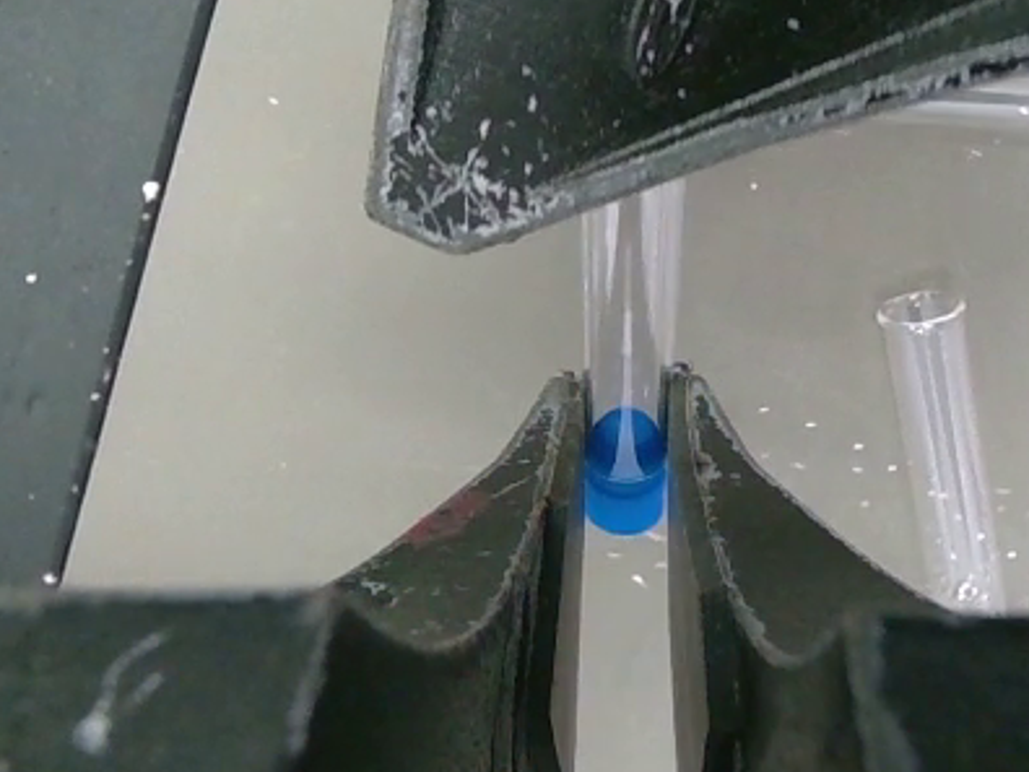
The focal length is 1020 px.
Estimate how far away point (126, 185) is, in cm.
22.7
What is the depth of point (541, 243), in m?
0.248
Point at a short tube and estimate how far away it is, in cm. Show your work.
Position in the image: (926, 334)
Edges: (908, 457), (980, 447)
Size in the image = sqrt((980 - 908)^2 + (457 - 447)^2) = 73 px
True size ≈ 2.1 cm
Distance = focal length * true size / size in the image = 1020 * 2.1 / 73 = 29.3 cm
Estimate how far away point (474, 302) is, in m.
0.249
